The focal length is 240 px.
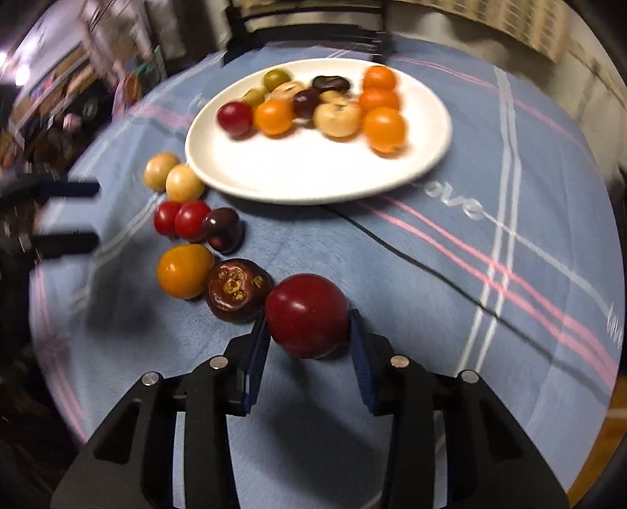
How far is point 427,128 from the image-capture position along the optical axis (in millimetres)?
177

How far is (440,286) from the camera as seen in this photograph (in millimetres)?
134

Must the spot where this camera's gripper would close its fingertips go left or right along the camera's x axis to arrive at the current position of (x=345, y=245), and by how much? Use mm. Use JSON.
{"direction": "right", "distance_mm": 21}

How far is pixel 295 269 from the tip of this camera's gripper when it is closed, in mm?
39

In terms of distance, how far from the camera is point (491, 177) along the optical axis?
0.161 metres

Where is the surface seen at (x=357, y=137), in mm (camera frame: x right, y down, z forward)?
(42, -107, 197)

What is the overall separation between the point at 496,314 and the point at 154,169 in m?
0.315

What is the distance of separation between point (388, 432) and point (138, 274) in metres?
0.222

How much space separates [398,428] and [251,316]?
106mm

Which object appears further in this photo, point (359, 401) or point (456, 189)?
point (456, 189)

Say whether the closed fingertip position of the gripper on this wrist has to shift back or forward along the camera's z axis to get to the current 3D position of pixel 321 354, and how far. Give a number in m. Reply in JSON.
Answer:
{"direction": "back", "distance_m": 0.028}

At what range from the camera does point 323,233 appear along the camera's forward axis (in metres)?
0.163

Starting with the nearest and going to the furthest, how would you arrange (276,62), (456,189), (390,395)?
(390,395) → (456,189) → (276,62)

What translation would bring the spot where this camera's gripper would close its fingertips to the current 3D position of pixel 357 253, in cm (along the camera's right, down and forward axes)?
(2.9, -3.8, 2.4)

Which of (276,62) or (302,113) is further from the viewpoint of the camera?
(276,62)

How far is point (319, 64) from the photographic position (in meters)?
0.245

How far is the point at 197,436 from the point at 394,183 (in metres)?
0.153

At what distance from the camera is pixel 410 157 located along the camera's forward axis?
6.78 inches

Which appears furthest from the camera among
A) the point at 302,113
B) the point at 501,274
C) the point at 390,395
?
the point at 302,113

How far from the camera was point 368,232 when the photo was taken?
0.159 metres

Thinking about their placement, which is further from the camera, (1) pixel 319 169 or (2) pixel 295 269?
(1) pixel 319 169

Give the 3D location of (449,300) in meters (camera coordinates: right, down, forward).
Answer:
(0.086, 0.027, 0.130)

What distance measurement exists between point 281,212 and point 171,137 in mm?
227

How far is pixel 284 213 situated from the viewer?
175mm

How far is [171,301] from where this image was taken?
0.157 m

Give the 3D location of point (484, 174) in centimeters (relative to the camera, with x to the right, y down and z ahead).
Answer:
(15.5, -7.3, 16.4)

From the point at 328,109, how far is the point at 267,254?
134 millimetres
